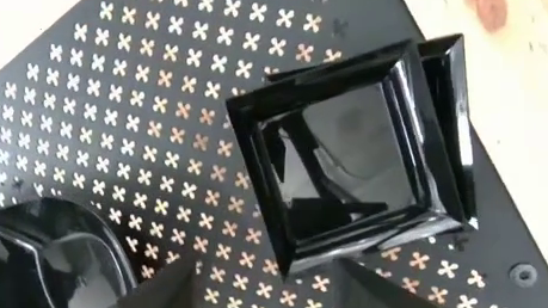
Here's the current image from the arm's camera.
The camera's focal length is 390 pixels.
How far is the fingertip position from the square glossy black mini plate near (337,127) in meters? About 0.064 m
